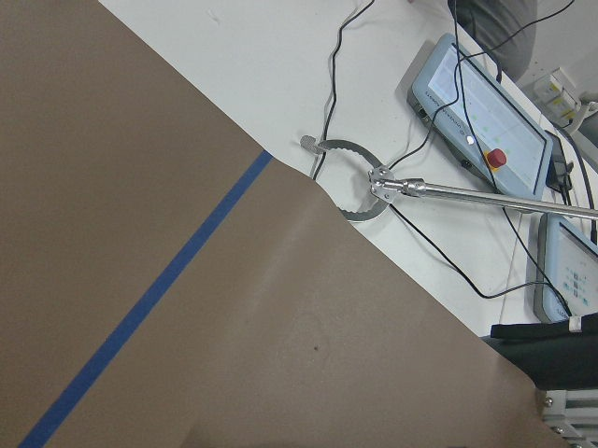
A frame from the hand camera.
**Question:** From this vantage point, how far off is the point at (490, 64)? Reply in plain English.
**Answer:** The depth at the point at (490, 64) is 87.1 cm.

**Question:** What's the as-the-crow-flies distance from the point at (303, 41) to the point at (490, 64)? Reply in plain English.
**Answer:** Measured point to point, the point at (303, 41) and the point at (490, 64) are 45.6 cm apart.

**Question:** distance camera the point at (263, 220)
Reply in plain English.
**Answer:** The camera sees the point at (263, 220) at a depth of 34.8 cm.

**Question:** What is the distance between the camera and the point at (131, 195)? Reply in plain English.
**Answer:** The camera is separated from the point at (131, 195) by 30.1 cm.

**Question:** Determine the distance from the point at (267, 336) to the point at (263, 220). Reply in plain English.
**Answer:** The point at (267, 336) and the point at (263, 220) are 9.1 cm apart.

